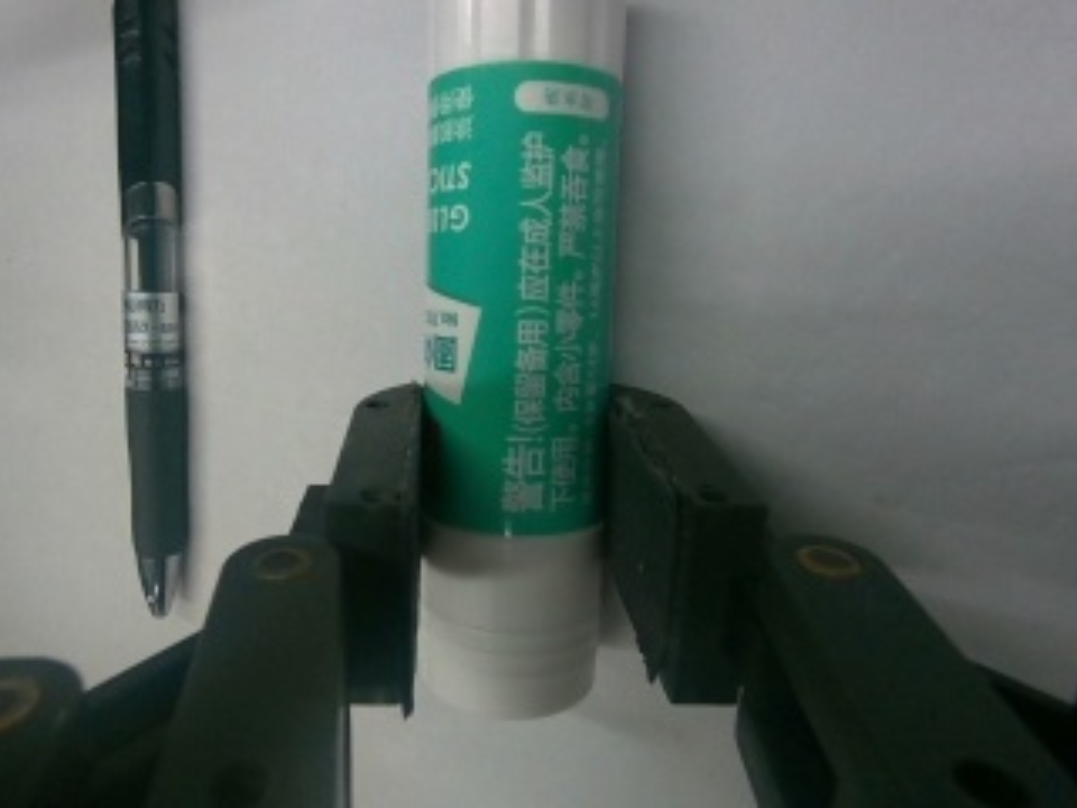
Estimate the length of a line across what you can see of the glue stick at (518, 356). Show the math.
Real size ≈ 2.1 cm
Edge pixels: (426, 353), (607, 360)
Size in the image = √((607 − 426)² + (360 − 353)²) = 181 px
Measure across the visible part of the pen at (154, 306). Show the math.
Real size ≈ 1.1 cm
Edge pixels: (126, 308), (180, 306)
Size in the image = √((180 − 126)² + (308 − 306)²) = 54 px
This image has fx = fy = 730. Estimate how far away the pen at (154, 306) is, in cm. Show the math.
Distance from the camera = focal length × real size / size in the image = 730 × 1.1 / 54 = 14.9 cm
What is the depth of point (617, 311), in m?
0.105
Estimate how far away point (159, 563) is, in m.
0.166
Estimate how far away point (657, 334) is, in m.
0.101
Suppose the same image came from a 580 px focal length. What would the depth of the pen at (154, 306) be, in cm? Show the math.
Distance from the camera = focal length × real size / size in the image = 580 × 1.1 / 54 = 11.8 cm
